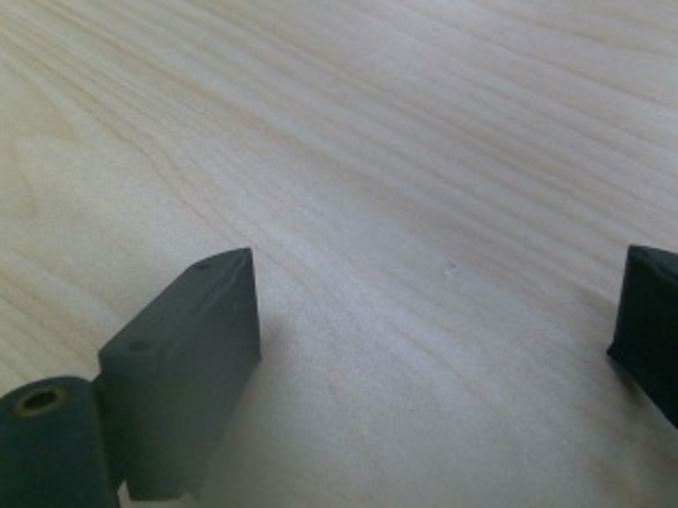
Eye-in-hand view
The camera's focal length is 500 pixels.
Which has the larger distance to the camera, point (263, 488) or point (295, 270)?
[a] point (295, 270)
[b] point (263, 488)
a
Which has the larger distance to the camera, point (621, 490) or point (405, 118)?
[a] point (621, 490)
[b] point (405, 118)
b
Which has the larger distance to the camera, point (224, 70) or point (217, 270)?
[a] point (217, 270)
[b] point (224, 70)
b
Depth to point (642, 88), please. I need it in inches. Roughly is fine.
5 inches
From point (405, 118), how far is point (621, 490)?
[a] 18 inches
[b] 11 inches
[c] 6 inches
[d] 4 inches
d
